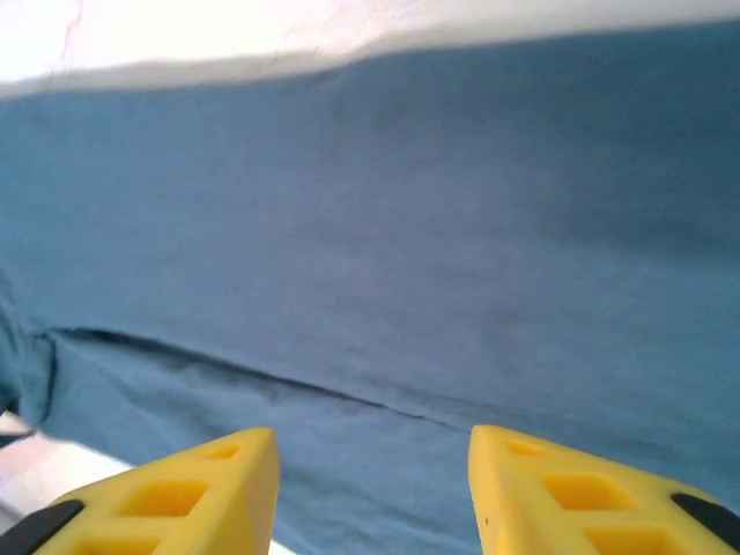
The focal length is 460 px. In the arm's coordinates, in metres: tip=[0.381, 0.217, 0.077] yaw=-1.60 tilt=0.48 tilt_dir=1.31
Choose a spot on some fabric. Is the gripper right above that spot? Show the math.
Fabric: pixel (371, 259)
Where the gripper would land: (459, 326)
Error right in the picture: about -0.031 m
Error up in the picture: about 0.018 m
Picture right, in the arm's axes = (cos(yaw), sin(yaw)) = (cos(-1.60), sin(-1.60)) = (-0.029, -1.000)
Picture up, in the arm's axes = (-sin(yaw), cos(yaw)) = (1.000, -0.029)
Move = error right * picture right + error up * picture up = -0.031 * (-0.029, -1.000) + 0.018 * (1.000, -0.029) = (0.019, 0.030) m
Target = tip + move = (0.381, 0.217) + (0.019, 0.030) = (0.400, 0.247) m
Length of the move = sqrt(0.019^2 + 0.030^2) = 0.036 m
Lined up (within 0.02 m)? 0.036 >= 0.02, so no
